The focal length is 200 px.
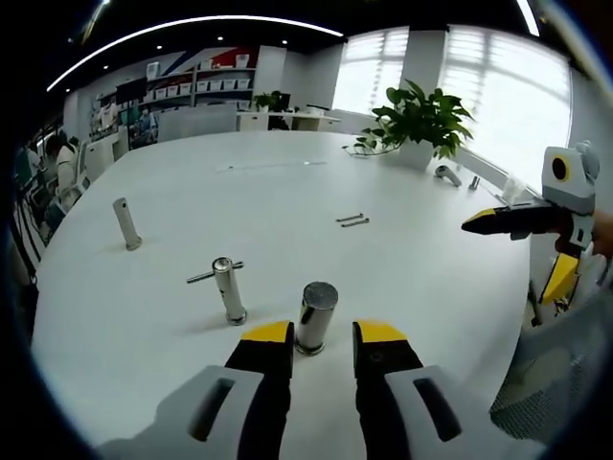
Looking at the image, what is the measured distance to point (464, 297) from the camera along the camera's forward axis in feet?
0.661

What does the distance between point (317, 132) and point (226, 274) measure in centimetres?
110.5

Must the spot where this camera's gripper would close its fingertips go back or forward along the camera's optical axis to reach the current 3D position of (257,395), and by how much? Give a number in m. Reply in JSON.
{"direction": "back", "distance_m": 0.067}

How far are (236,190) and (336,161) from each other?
1.114 feet

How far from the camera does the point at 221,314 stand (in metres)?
0.149

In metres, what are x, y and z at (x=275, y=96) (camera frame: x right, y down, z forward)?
(-0.706, -2.228, 2.677)

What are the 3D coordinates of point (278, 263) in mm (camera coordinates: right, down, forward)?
(-43, 30, 212)

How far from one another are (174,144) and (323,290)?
2.937 ft

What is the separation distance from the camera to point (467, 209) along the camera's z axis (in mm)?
479

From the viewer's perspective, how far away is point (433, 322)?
0.560ft

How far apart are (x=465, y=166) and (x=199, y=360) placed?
8.269 feet

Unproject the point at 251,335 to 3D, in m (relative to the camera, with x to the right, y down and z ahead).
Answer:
(-0.033, 0.049, 0.086)

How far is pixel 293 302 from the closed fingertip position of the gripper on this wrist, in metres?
0.065

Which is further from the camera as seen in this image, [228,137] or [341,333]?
[228,137]

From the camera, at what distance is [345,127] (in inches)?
130.80

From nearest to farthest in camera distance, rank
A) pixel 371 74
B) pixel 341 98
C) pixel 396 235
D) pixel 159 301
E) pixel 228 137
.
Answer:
1. pixel 159 301
2. pixel 396 235
3. pixel 228 137
4. pixel 371 74
5. pixel 341 98

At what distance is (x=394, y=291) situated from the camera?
20.1cm

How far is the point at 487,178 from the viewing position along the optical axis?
1.554 meters

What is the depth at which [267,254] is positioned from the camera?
0.220 m

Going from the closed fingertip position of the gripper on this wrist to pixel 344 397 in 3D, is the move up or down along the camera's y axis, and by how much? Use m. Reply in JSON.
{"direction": "down", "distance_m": 0.057}

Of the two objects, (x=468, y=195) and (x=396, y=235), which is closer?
(x=396, y=235)

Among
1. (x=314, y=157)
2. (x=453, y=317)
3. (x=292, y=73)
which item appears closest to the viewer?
(x=453, y=317)

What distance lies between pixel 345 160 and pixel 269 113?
2559 millimetres

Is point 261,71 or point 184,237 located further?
point 261,71

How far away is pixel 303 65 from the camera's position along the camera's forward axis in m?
3.877

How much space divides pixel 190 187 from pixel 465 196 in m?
0.823

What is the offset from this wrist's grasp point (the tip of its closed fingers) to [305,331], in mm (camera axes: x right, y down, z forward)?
(-13, 4, 5)
